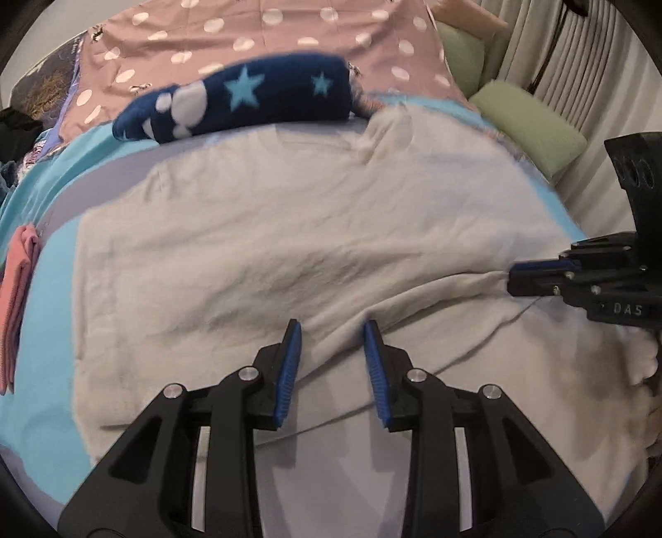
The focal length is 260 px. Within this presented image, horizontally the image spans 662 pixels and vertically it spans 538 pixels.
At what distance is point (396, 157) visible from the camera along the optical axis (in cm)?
20.2

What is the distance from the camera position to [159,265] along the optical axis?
0.124 m

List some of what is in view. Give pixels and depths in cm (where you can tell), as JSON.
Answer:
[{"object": "navy star-patterned garment", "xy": [248, 95], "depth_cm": 24.5}, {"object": "pink spotted duvet", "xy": [257, 29]}, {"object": "pale grey garment", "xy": [289, 231], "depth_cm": 15.2}, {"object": "turquoise bedspread", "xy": [45, 414]}, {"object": "folded salmon cloth", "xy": [16, 298]}]

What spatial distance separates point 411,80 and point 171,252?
2.920 feet

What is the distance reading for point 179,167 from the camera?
18.0 centimetres

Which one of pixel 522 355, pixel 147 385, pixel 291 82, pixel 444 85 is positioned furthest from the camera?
pixel 444 85

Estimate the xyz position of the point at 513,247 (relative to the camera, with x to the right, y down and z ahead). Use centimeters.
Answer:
(14.8, -1.2, 16.7)

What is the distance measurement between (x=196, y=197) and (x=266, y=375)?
0.144m

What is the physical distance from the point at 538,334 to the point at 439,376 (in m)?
0.096

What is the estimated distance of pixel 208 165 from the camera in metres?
0.188

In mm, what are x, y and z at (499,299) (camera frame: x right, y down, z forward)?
(116, 26, 145)

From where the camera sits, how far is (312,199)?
0.173m

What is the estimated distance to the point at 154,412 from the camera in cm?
5.1

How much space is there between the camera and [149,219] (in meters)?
0.143

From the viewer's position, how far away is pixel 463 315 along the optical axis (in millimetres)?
135

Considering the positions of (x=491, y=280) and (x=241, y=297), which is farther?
(x=491, y=280)

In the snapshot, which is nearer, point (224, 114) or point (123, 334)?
point (123, 334)

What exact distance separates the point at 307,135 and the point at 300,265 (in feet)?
0.552
